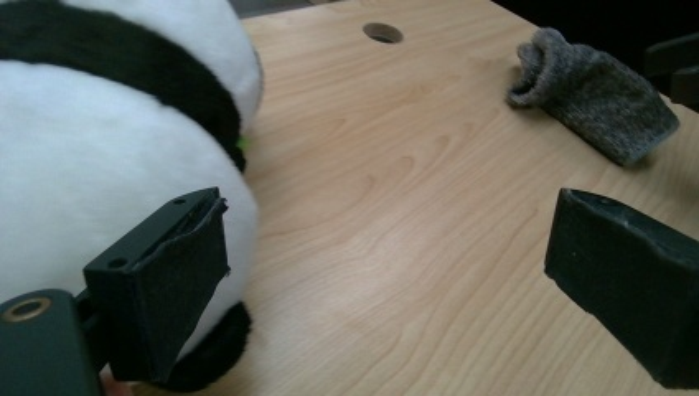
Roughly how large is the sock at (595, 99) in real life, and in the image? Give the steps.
Actual size ≈ 15.1 cm
Edge pixels: (518, 57), (665, 138)
Apparent size = √((665 − 518)² + (138 − 57)²) = 168 px
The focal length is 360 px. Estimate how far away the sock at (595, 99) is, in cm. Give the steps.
Depth = focal length × actual size ÷ apparent size = 360 × 15.1 ÷ 168 = 32.4 cm
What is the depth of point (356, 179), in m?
0.263
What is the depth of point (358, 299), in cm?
20.4
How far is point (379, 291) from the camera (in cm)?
20.9
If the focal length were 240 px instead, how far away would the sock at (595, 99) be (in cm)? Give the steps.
Depth = focal length × actual size ÷ apparent size = 240 × 15.1 ÷ 168 = 21.6 cm
